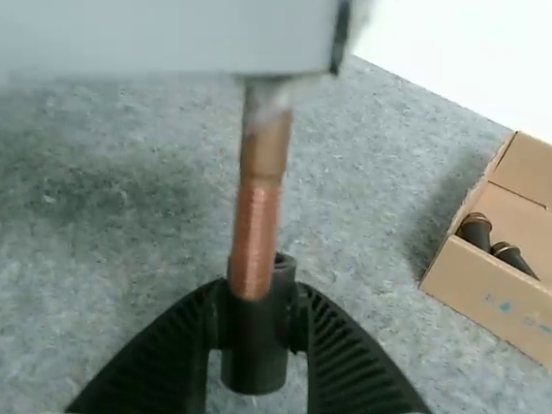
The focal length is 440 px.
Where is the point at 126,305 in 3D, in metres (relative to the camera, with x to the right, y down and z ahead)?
(-0.084, 0.055, 0.246)

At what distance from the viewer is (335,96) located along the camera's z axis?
1.447ft

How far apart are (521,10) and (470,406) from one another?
34.3 cm

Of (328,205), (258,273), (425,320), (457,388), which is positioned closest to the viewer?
(258,273)

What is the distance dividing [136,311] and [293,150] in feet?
0.61

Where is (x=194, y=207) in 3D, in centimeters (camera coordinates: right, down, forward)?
(-5.7, 0.1, 30.6)

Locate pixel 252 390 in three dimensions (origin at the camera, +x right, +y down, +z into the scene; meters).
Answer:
(-0.006, 0.049, 0.117)

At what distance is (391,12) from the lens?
0.47 meters

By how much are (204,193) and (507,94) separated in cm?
31.6

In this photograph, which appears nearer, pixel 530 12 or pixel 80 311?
pixel 80 311

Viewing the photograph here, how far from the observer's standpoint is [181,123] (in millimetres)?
375

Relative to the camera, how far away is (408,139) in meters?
0.40

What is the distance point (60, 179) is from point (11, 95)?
5.05 inches

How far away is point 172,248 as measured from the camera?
0.28 metres

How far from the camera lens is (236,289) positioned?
108mm

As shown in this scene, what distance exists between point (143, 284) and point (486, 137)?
13.61 inches

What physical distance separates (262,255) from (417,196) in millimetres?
267

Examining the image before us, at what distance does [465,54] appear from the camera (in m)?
0.44

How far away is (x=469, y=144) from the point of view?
0.41 m

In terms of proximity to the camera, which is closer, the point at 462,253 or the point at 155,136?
the point at 462,253

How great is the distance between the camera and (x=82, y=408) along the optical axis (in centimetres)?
7.5

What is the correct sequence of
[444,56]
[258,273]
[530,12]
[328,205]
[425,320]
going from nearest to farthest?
[258,273] → [425,320] → [328,205] → [530,12] → [444,56]
